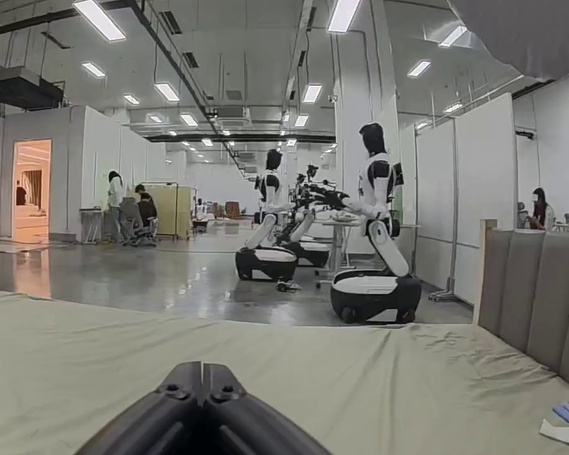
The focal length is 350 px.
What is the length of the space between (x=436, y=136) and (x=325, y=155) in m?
4.594

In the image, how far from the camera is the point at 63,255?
532.9cm

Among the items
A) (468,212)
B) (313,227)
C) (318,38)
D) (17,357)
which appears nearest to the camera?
(17,357)

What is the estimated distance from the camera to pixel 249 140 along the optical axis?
8.202 meters

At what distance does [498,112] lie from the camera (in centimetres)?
256.3

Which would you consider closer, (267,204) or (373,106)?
(267,204)

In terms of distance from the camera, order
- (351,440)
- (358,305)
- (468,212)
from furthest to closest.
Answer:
(468,212)
(358,305)
(351,440)

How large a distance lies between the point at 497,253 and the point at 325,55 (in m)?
7.132

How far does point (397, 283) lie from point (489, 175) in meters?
1.259

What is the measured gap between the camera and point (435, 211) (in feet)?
12.857

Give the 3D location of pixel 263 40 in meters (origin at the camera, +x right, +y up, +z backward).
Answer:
(-0.312, 4.262, -7.391)

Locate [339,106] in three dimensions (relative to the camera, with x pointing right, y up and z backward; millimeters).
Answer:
(1107, 2263, -6512)

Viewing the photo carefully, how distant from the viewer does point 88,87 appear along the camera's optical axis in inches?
290.94

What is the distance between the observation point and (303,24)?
6.038 m

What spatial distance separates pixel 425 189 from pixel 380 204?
1875mm

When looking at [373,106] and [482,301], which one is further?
[373,106]

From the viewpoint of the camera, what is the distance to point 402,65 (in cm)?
795.4

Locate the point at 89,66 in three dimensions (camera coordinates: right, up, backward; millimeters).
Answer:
(-4651, 4087, -7241)

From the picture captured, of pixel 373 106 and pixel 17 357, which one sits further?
pixel 373 106

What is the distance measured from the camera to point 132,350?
2.739ft

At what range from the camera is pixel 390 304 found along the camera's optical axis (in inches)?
103.79

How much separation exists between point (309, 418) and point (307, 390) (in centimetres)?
11.3

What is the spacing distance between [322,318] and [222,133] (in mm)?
6244
